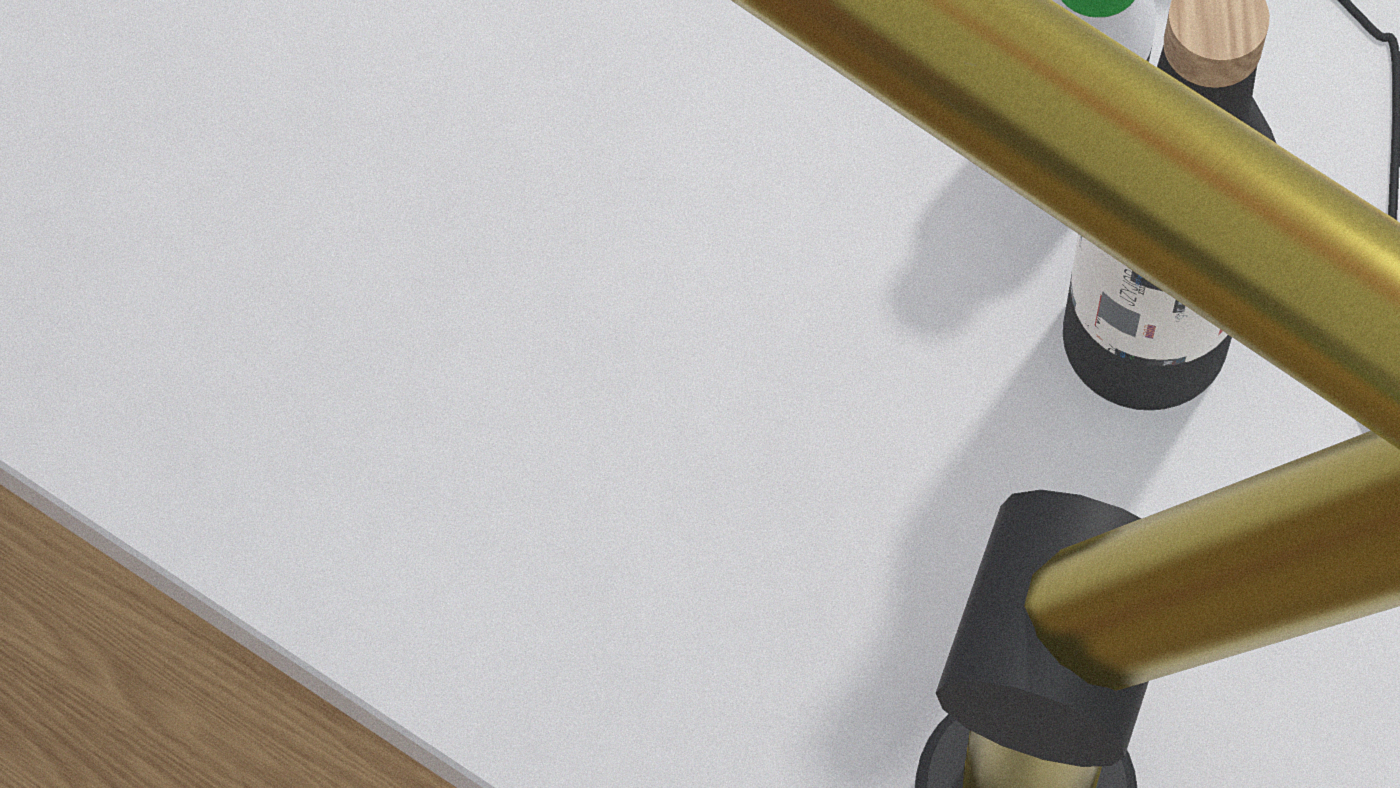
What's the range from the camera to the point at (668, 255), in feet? 4.1
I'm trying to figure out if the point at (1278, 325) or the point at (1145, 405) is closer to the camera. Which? point at (1278, 325)
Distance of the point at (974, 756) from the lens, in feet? 3.5
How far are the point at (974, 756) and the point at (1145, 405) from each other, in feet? 0.6
